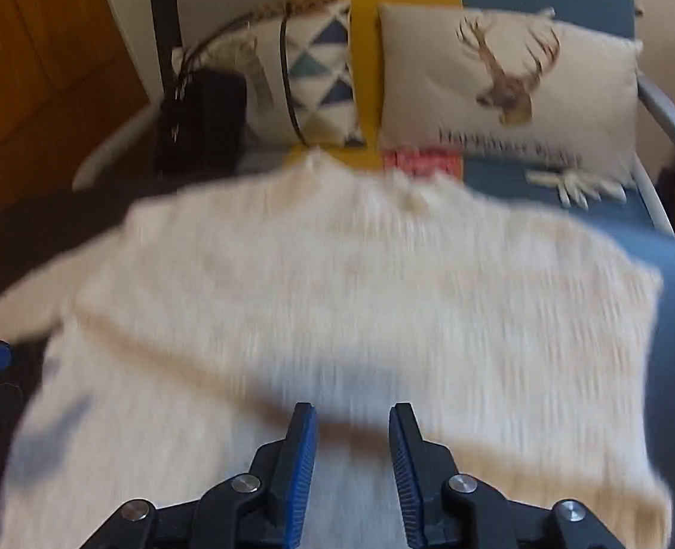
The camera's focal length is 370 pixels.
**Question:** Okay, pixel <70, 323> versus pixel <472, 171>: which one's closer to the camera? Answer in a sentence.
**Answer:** I'd say pixel <70, 323>.

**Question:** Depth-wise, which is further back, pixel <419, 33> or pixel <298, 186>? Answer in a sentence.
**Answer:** Pixel <419, 33> is farther.

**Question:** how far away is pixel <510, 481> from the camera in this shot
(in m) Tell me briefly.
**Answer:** 0.136m from the camera.

